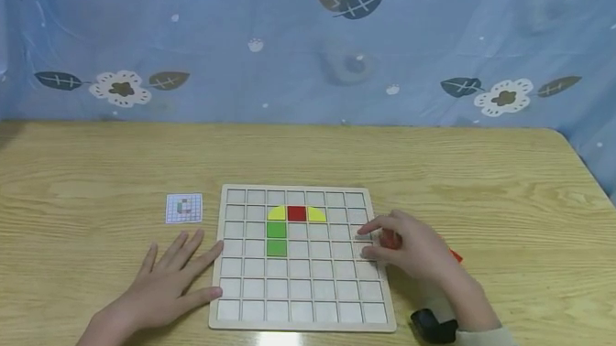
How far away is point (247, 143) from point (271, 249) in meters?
0.21

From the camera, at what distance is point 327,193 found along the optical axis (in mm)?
659

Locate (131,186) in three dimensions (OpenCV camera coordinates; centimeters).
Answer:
(-26.7, 2.4, 62.8)

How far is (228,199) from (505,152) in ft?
1.56

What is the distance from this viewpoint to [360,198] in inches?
25.98

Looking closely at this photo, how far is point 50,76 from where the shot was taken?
588mm

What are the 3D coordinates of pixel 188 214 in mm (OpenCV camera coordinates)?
(-171, 66, 610)

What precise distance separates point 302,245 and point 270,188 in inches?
4.31

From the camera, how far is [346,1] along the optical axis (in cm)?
54.1

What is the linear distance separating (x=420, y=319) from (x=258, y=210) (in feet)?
0.83

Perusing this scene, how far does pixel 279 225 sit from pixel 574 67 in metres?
0.54

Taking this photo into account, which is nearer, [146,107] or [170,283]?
[170,283]

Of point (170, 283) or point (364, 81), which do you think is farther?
point (364, 81)

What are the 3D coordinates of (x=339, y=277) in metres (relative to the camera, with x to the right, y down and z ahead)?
(0.039, 0.148, 0.577)

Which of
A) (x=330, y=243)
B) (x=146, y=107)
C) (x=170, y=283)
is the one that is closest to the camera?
(x=170, y=283)

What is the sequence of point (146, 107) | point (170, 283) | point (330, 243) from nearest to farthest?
1. point (170, 283)
2. point (330, 243)
3. point (146, 107)

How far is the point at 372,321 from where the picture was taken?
0.55m

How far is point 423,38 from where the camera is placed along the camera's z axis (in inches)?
23.67

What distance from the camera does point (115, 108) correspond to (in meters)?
0.68

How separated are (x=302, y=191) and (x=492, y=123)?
0.38m

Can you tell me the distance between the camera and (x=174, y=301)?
488mm

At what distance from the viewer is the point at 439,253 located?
52.2 centimetres
